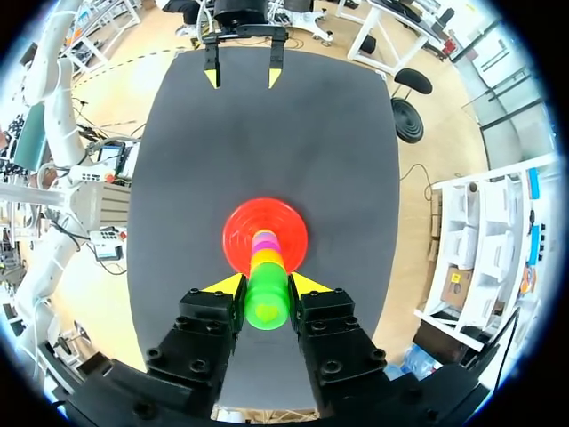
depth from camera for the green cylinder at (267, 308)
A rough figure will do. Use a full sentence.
Seen from the camera, the green cylinder at (267, 308) lies at a depth of 0.09 m.
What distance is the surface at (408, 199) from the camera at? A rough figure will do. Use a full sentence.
Along the camera's viewing axis, the surface at (408, 199) is 1.13 m out.
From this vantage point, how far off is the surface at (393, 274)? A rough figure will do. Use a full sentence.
The range from the camera to the surface at (393, 274) is 1.10 m.
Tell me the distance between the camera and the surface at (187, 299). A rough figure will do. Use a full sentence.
The camera is separated from the surface at (187, 299) by 0.08 m.
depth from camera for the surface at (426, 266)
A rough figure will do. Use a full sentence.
The z-distance from the camera to the surface at (426, 266) is 1.09 m.
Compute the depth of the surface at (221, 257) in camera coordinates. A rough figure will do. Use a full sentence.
In this image, the depth of the surface at (221, 257) is roughly 0.38 m.
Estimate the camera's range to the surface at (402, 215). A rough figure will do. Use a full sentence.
Measured from the camera, the surface at (402, 215) is 1.12 m away.
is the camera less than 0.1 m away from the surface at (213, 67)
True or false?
false
